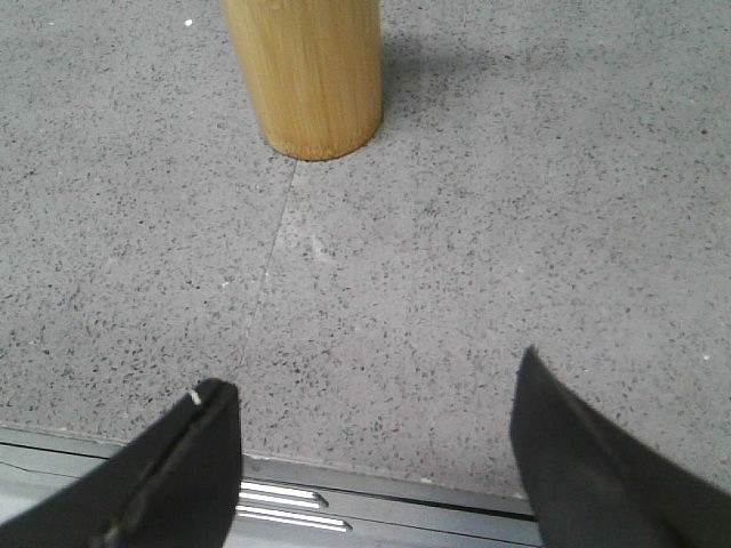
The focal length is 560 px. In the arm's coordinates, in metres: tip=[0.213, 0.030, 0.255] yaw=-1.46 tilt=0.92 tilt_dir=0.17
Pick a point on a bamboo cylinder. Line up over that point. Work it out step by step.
Bamboo cylinder: at (308, 54)
Spot straight below the gripper: (406, 519)
Error right in the image ≈ -0.033 m
Error up in the image ≈ 0.197 m
Image right, in the arm's axes = (cos(yaw), sin(yaw)) = (cos(-1.46), sin(-1.46)) = (0.111, -0.994)
Image up, in the arm's axes = (-sin(yaw), cos(yaw)) = (0.994, 0.111)
Move = error right × image right + error up × image up = -0.033 × (0.111, -0.994) + 0.197 × (0.994, 0.111) = (0.192, 0.055) m
Goal = tip + move = (0.213, 0.030) + (0.192, 0.055) = (0.405, 0.085) m
Distance to move = √(0.192² + 0.055²) = 0.200 m
Already lined up (within 0.02 m)? 0.200 ≥ 0.02, so no
